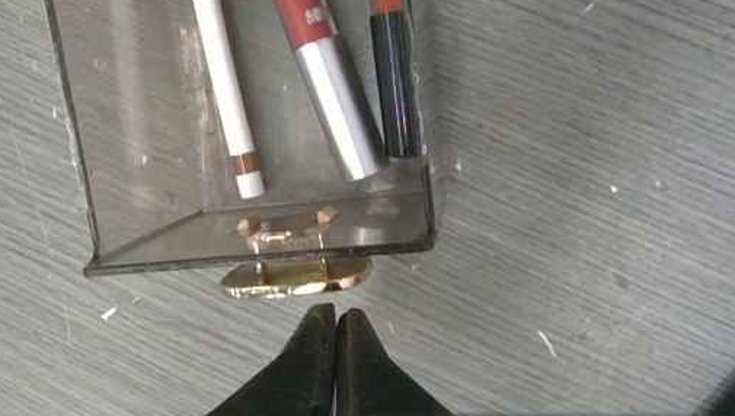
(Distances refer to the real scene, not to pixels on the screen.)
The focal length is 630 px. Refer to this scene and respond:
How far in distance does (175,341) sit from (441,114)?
0.120m

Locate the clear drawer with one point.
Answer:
[127, 77]

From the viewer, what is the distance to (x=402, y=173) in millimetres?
188

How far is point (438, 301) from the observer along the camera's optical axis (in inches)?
7.80

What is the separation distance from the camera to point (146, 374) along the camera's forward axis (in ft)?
0.726

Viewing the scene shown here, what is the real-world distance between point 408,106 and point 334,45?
2.9cm

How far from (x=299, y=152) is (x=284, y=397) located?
119mm

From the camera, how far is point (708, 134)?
177mm

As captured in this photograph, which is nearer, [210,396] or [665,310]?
[665,310]

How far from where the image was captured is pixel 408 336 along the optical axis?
7.94 inches

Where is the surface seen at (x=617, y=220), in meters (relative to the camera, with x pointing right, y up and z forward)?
(0.073, -0.004, 0.185)

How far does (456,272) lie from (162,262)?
0.088m

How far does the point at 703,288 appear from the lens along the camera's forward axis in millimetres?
184

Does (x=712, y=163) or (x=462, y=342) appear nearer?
(x=712, y=163)

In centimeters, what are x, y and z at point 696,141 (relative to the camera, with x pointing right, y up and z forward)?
(9.1, 1.8, 17.8)

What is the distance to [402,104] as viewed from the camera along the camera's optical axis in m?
0.173

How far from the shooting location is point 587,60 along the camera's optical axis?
18.0 centimetres
